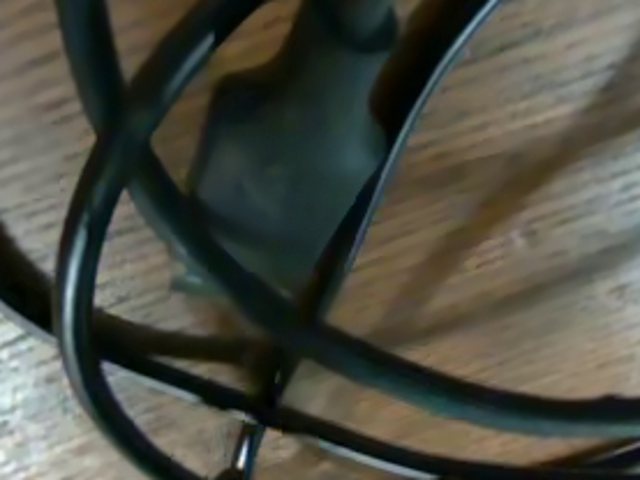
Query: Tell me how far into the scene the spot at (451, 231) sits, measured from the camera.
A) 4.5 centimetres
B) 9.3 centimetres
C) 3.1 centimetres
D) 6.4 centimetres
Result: B)
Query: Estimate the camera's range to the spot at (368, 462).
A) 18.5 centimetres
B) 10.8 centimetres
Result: B)
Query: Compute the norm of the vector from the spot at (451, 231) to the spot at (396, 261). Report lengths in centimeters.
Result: 0.8 centimetres
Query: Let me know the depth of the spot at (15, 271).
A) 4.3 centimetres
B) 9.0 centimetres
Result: B)
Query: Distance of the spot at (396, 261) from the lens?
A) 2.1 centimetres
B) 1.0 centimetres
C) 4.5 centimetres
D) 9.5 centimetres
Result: D)
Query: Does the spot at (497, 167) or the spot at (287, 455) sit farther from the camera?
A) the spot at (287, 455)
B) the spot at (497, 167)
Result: A)
